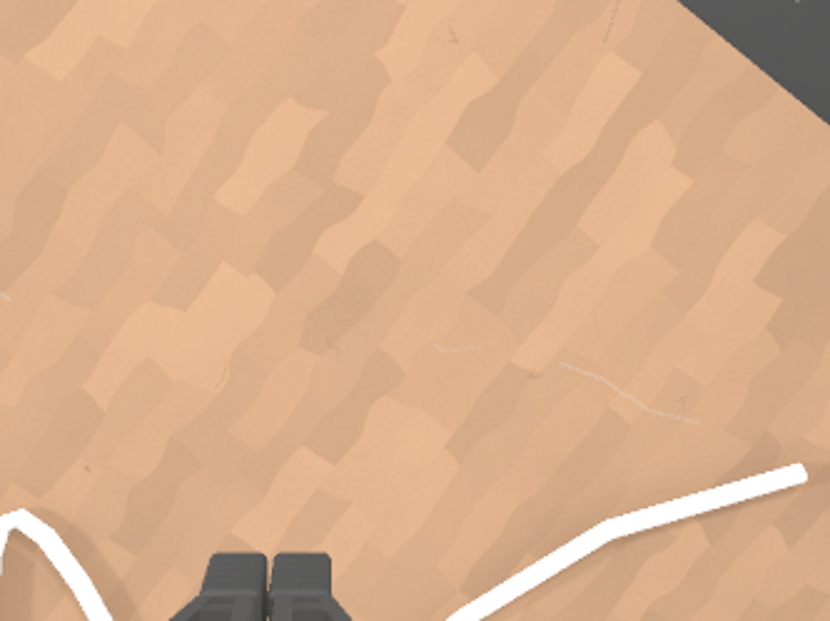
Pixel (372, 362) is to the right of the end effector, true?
yes
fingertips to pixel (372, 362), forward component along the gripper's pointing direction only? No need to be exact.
11 cm
